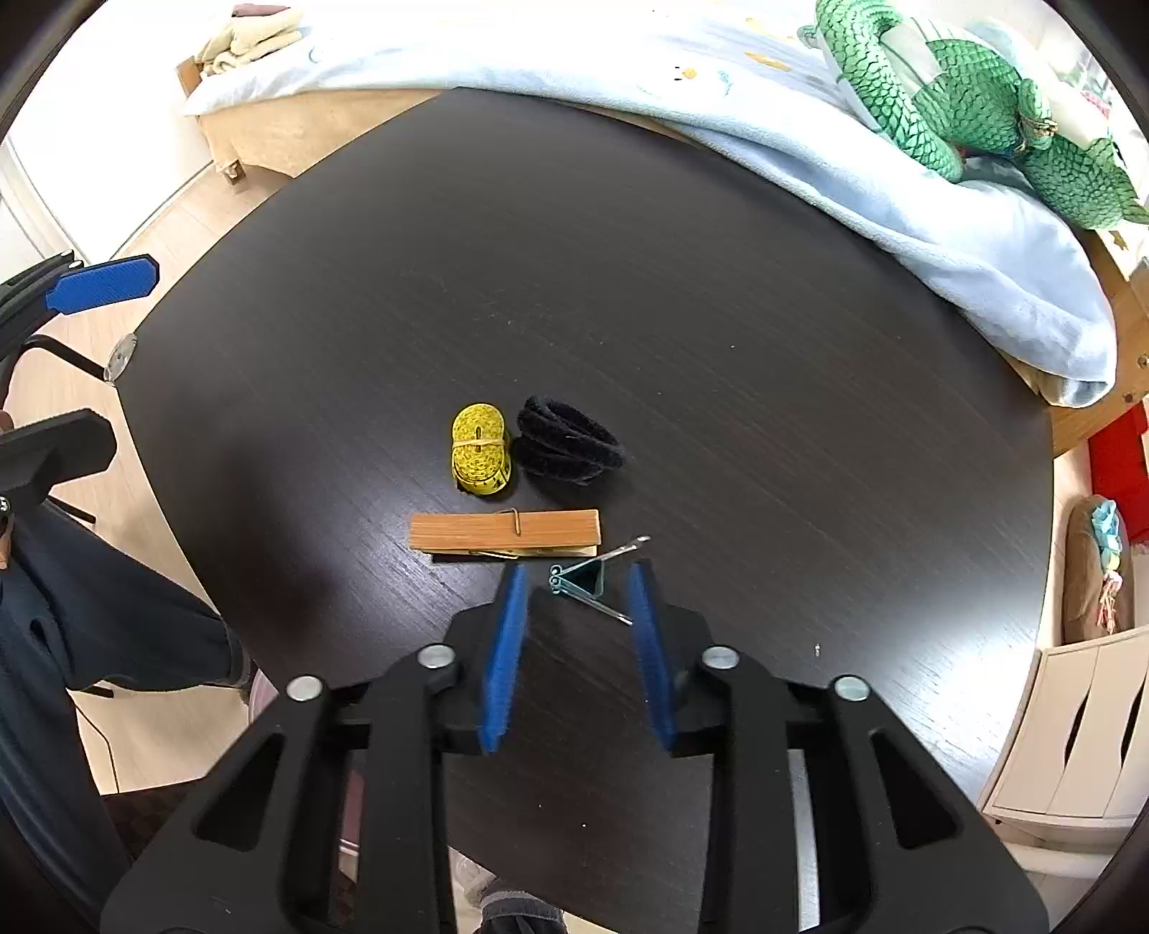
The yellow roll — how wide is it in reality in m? 0.019 meters
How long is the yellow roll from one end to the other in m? 0.032 meters
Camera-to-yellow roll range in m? 0.145 meters
